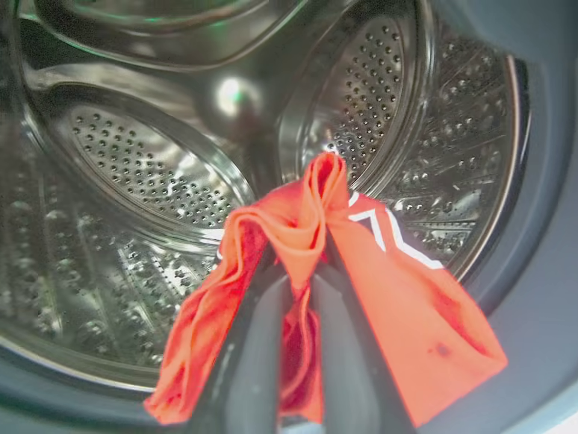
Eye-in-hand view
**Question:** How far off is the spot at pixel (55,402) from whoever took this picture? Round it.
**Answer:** 19 centimeters.

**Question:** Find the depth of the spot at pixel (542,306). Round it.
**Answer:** 14 centimeters.

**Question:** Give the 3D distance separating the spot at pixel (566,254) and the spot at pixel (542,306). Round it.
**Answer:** 3 centimeters.

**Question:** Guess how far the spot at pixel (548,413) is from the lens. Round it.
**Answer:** 13 centimeters.

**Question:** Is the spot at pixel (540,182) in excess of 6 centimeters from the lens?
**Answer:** Yes.

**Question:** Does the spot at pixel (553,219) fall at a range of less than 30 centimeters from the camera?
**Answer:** Yes.

